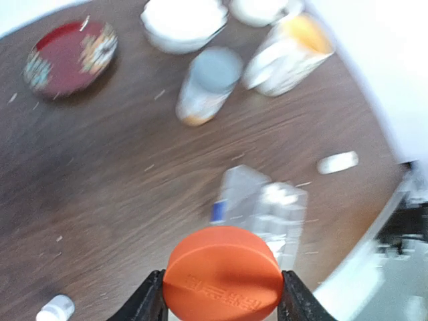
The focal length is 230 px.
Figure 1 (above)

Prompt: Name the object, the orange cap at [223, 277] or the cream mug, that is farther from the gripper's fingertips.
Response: the cream mug

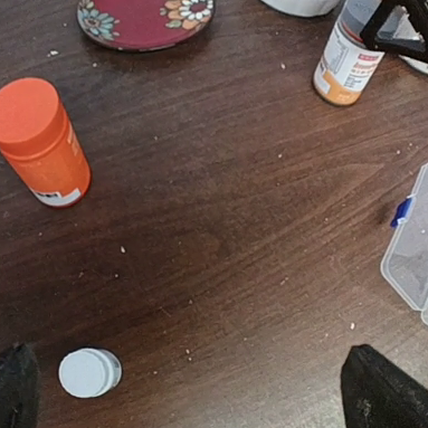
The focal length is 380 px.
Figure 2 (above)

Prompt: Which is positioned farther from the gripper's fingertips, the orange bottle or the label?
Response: the label

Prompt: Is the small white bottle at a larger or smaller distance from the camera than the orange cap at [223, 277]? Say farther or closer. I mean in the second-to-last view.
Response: farther

